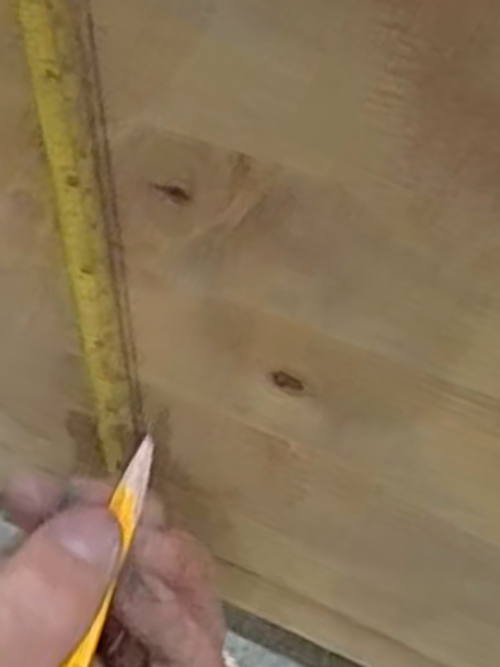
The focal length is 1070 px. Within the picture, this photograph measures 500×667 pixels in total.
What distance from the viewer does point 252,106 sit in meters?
0.198

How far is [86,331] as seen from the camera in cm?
26.7

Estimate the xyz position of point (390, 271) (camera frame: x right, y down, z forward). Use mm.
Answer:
(27, -12, 207)

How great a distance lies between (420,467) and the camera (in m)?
0.239

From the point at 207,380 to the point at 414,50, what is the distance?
0.351 ft

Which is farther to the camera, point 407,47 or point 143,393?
point 143,393

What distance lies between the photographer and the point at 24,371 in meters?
0.297

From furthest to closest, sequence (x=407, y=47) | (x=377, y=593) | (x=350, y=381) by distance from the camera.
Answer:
(x=377, y=593), (x=350, y=381), (x=407, y=47)

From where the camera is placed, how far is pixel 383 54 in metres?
0.178

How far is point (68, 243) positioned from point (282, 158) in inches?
2.66

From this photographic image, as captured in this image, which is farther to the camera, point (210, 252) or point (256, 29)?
point (210, 252)

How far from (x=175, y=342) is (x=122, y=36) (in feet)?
0.254

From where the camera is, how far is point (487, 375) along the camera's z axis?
8.33 inches

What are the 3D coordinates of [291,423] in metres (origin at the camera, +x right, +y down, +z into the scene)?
(0.010, 0.021, 0.252)

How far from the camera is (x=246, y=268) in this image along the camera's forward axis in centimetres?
22.6

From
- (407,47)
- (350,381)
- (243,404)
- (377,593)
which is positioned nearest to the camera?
(407,47)

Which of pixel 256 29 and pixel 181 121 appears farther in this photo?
pixel 181 121

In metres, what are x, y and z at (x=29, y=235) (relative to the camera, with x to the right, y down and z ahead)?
(-0.053, -0.023, 0.257)

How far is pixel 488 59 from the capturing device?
0.169 m

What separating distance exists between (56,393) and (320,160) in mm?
128

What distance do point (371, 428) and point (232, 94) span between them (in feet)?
0.269

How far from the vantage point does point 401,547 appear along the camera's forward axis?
0.862 ft

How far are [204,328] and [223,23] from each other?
0.253ft
